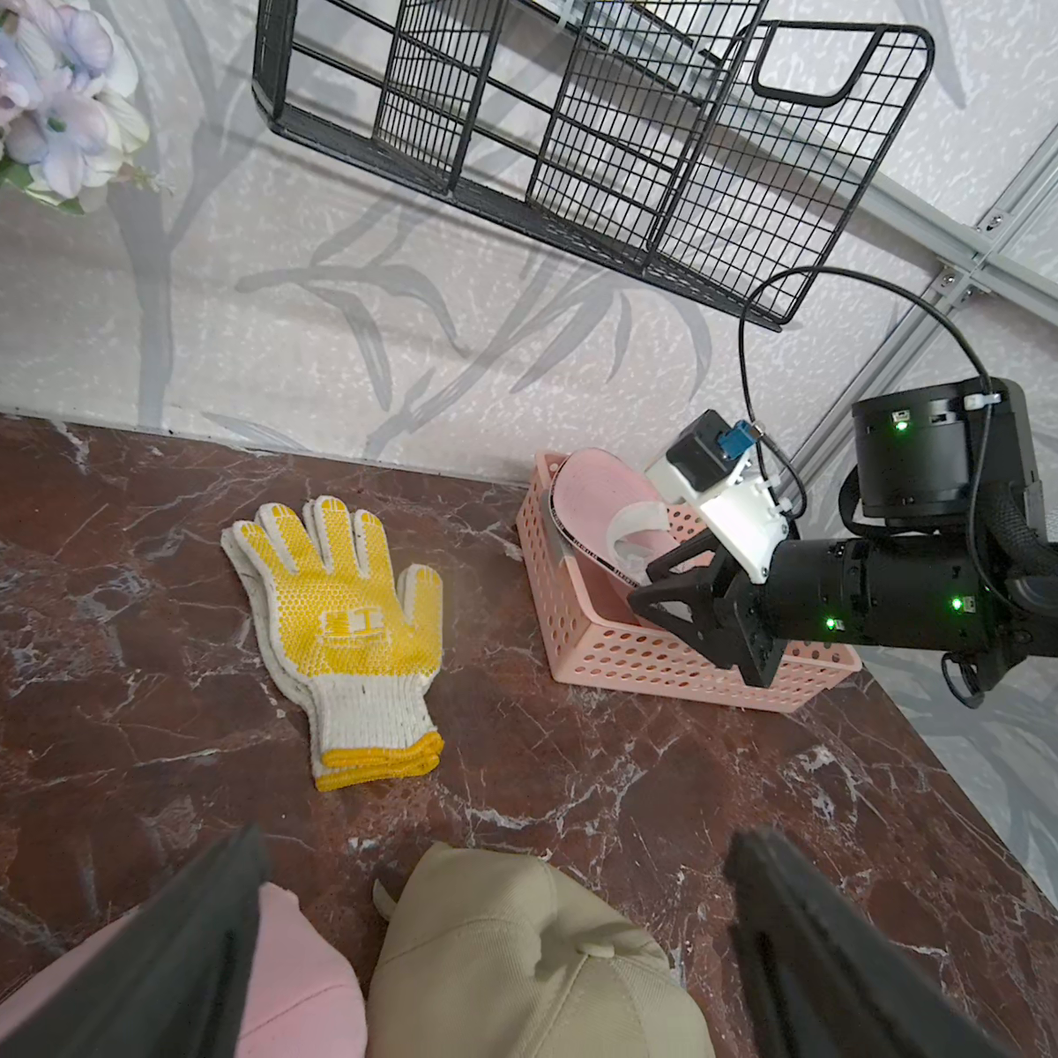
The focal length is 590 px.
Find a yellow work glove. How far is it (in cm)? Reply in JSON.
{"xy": [348, 633], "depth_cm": 43.0}
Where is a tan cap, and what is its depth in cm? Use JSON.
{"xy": [518, 972], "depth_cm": 23.6}
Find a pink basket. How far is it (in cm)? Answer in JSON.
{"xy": [613, 651], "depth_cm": 46.9}
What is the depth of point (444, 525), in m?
0.58
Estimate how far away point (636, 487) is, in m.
0.62
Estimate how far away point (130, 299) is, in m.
0.47
